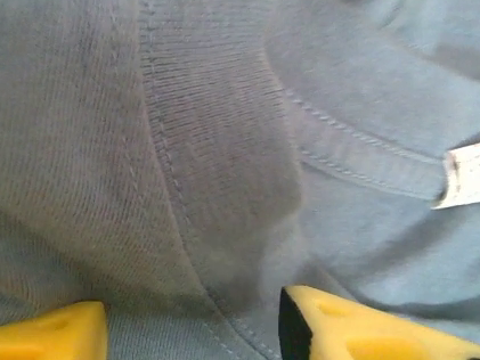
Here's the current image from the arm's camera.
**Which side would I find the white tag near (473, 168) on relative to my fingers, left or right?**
Right.

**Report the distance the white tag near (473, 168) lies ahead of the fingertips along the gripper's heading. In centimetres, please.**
Roughly 5.3 centimetres.

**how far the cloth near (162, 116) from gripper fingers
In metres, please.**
Roughly 0.043 metres.

